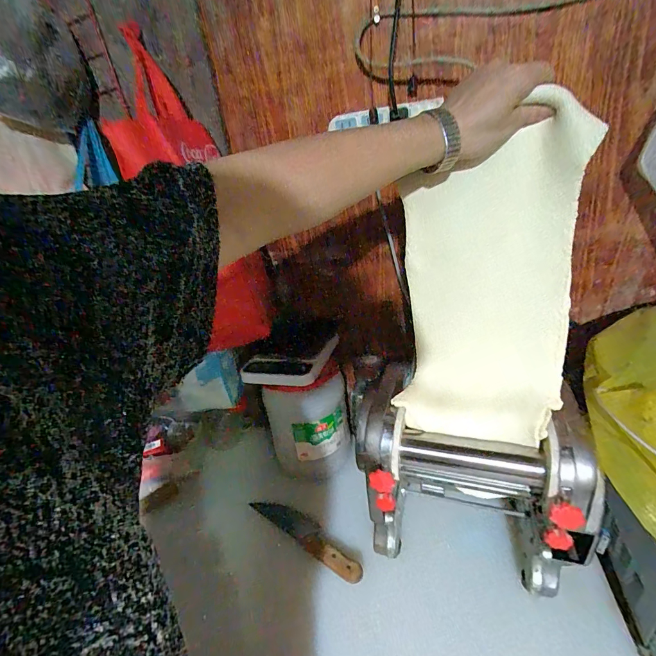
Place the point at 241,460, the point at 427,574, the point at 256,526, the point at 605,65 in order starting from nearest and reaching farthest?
the point at 605,65 < the point at 427,574 < the point at 256,526 < the point at 241,460

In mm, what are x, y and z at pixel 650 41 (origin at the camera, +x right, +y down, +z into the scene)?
(431, -383, 485)

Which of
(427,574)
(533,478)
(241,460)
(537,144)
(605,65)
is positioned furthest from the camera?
(241,460)

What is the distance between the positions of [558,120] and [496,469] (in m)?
0.412

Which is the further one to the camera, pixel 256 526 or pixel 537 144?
pixel 256 526

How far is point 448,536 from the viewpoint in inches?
25.86

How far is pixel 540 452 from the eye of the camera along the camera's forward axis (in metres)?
0.458

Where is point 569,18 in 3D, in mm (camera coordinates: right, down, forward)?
(319, -409, 480)

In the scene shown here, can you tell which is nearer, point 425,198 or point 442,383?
point 425,198

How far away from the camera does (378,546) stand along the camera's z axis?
0.601m

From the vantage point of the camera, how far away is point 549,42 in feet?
1.641

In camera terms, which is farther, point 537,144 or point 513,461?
point 513,461

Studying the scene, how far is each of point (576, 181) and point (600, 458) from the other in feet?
1.024

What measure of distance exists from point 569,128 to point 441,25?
27.1cm

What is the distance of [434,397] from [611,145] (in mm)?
468

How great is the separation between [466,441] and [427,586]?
0.304m

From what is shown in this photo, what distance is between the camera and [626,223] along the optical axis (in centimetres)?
58.0

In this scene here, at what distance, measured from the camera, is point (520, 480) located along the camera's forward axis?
1.560ft

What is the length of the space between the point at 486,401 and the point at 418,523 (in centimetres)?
32.4

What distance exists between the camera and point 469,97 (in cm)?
34.0

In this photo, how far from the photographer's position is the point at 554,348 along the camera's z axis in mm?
467

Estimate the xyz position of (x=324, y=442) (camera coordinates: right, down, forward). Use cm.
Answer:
(-0.7, 23.3, 73.8)

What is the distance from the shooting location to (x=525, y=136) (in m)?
0.369
